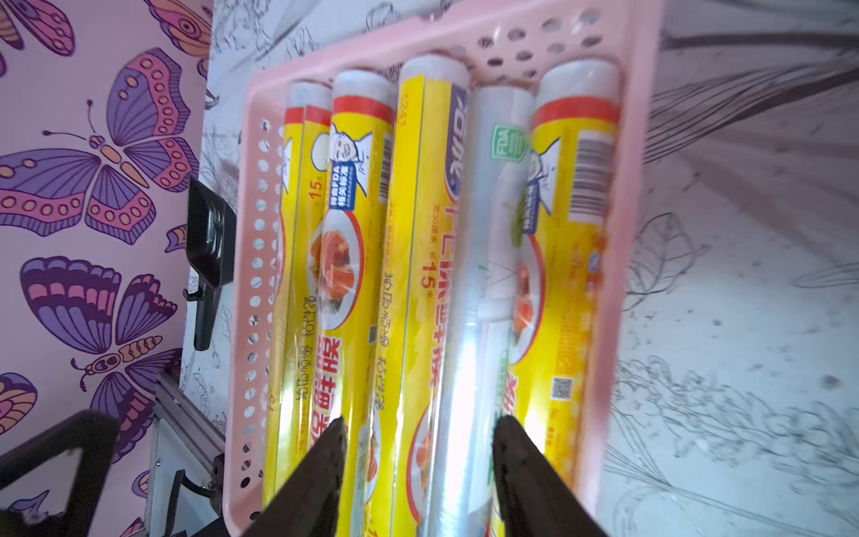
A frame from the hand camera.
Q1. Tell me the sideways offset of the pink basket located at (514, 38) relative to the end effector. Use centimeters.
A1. right 4.3

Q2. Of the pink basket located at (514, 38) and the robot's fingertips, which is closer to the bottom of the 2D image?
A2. the robot's fingertips

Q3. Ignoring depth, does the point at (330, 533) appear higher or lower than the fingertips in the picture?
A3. lower

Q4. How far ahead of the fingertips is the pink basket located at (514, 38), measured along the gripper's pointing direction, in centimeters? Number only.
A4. 11.0

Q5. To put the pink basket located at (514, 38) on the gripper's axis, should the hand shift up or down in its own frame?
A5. up

